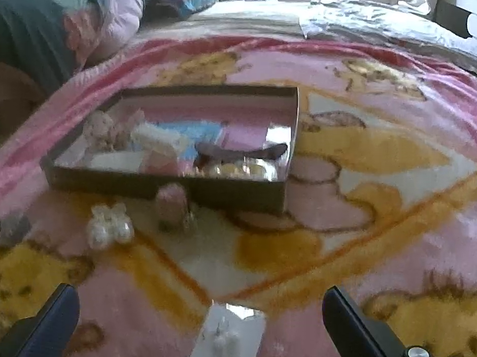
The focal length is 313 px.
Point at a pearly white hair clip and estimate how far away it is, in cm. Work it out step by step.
Location: (107, 225)
Edges: (86, 231), (131, 218)
Size in the image = sqrt((131 - 86)**2 + (231 - 218)**2) = 47 px
Actual size ~ 4.3 cm
Depth = focal length * actual size / size in the image = 313 * 4.3 / 47 = 28.6 cm
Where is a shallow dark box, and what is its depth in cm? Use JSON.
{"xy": [162, 187], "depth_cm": 31.0}
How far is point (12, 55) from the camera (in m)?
0.505
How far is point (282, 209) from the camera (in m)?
0.289
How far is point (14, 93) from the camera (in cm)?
60.1
